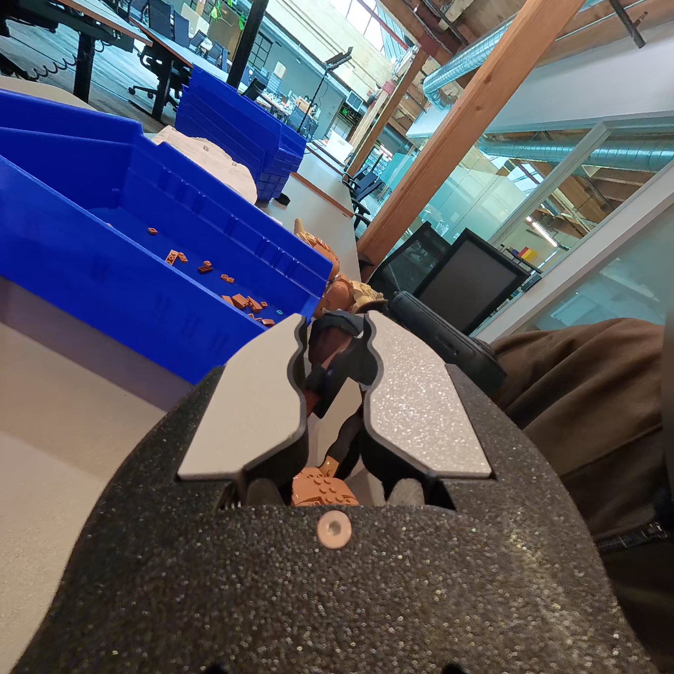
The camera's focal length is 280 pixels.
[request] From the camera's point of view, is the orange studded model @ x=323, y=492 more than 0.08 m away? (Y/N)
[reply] Y
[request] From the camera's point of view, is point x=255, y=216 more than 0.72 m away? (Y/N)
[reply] N
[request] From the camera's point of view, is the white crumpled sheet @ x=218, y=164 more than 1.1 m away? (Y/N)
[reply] N
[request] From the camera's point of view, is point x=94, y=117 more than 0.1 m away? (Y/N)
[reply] Y
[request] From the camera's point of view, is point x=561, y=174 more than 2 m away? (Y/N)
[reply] Y
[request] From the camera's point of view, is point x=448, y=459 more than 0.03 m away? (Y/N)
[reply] Y
